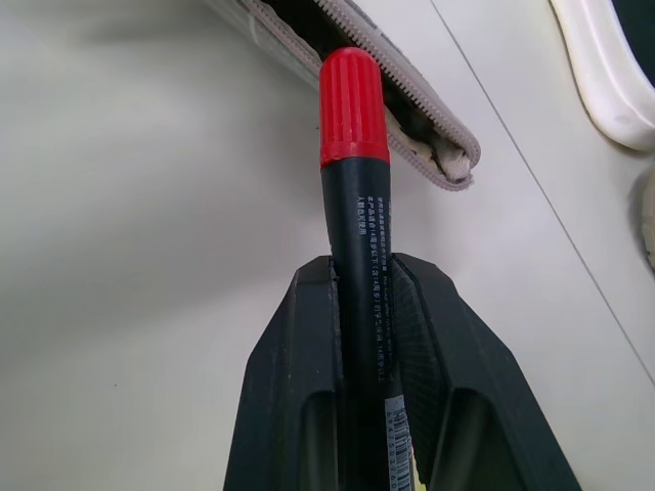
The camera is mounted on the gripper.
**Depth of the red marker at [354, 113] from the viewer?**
0.093 m

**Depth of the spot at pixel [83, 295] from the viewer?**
0.141 m

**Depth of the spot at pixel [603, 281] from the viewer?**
0.253 m

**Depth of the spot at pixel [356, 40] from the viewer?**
0.107 m

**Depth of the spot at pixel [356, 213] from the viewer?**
0.088 m

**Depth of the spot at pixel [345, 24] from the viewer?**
0.104 m

